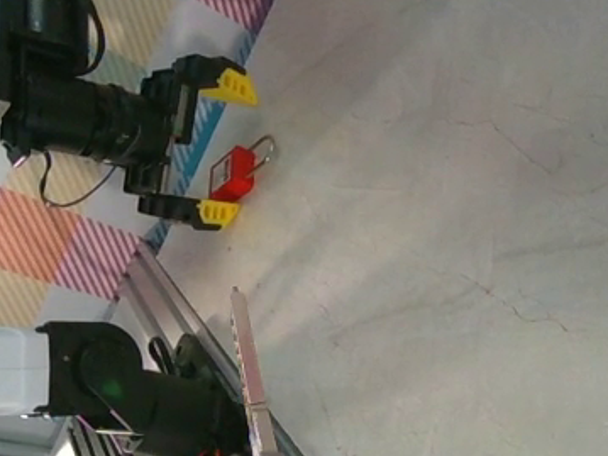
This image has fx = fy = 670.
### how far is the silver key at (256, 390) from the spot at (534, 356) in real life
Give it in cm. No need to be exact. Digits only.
25

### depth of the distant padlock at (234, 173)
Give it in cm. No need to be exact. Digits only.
58

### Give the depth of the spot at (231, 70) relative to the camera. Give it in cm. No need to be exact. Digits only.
55

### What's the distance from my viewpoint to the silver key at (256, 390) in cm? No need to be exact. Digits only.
9

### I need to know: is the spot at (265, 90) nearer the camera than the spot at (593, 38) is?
no

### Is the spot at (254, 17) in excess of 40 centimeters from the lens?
yes

